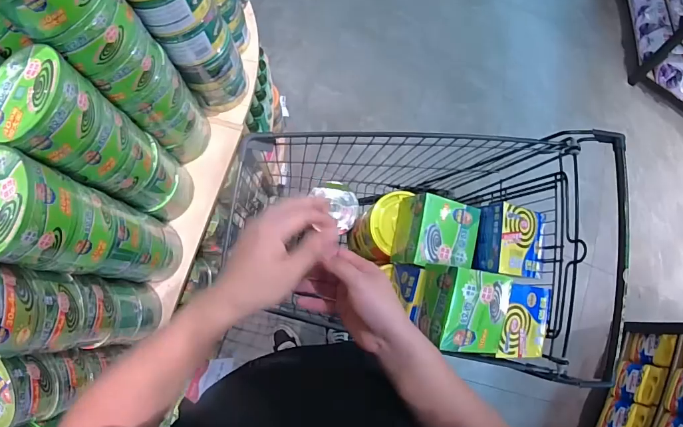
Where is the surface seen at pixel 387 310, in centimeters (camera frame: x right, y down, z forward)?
(5.0, 10.0, 42.0)

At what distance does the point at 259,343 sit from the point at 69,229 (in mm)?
1123

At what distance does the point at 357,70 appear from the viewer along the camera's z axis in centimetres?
154.9

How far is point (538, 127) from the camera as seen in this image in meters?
1.709

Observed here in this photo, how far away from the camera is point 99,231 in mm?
481

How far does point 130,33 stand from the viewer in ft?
1.539

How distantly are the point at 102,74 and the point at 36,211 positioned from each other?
0.792 ft

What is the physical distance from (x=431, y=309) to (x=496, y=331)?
0.410 ft

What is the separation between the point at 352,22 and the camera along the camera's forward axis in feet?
5.212

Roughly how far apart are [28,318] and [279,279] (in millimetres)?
321

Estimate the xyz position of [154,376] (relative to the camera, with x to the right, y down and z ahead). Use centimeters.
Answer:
(-17.1, 15.8, 33.7)

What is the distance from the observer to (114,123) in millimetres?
503

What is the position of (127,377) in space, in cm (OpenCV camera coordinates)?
(-19.9, 16.1, 33.0)

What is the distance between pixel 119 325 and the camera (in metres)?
0.609

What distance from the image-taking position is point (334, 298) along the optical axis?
0.491m

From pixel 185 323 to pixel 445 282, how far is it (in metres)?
0.421

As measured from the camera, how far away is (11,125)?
349 millimetres
